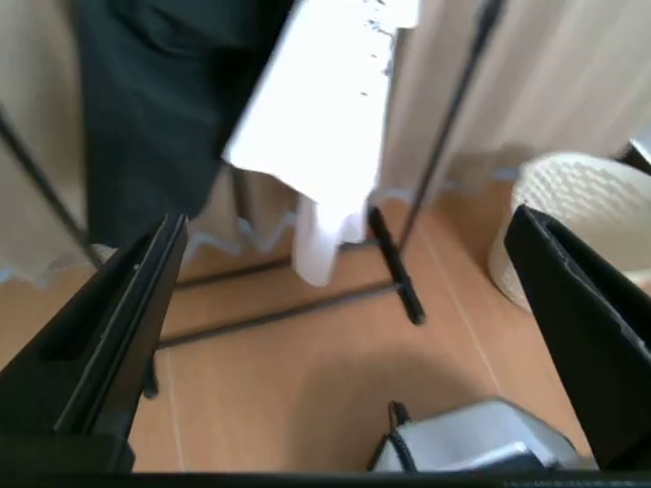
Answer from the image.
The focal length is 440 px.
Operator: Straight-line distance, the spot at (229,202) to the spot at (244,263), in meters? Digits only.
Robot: 0.24
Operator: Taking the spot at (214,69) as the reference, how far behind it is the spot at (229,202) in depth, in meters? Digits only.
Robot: 0.68
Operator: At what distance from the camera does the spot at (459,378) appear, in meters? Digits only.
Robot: 1.19
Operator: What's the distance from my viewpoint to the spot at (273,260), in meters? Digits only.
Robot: 1.33
